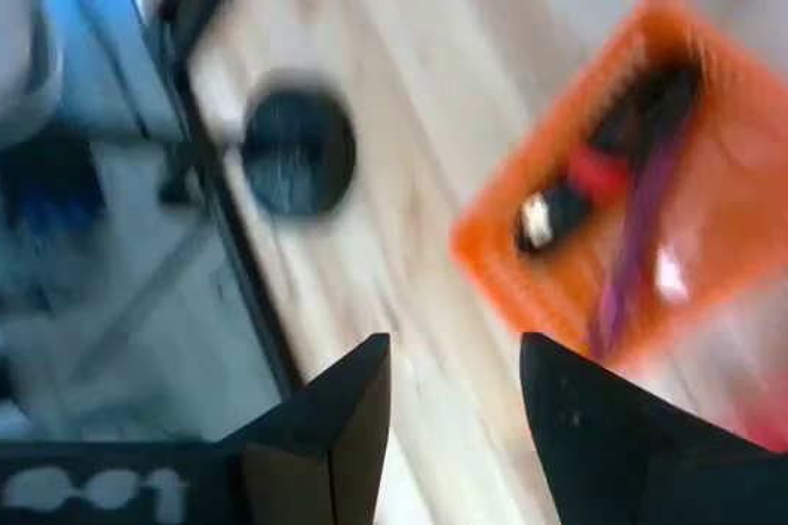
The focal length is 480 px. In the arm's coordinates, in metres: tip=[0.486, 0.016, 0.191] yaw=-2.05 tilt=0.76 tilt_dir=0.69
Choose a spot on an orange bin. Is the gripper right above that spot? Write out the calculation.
Orange bin: pixel (776, 171)
Where the gripper would land: (678, 285)
Offset right in the image: about 0.040 m
Offset up in the image: about 0.056 m
Image right, in the arm's axes = (cos(yaw), sin(yaw)) = (cos(-2.05), sin(-2.05)) = (-0.461, -0.887)
Image up, in the arm's axes = (-sin(yaw), cos(yaw)) = (0.887, -0.461)
Move = offset right * image right + offset up * image up = 0.040 * (-0.461, -0.887) + 0.056 * (0.887, -0.461) = (0.031, -0.061) m
New position = tip + move = (0.486, 0.016) + (0.031, -0.061) = (0.517, -0.045) m
Length of the move = sqrt(0.031^2 + (-0.061)^2) = 0.068 m
Lined up (within 0.02 m)? 0.068 >= 0.02, so no
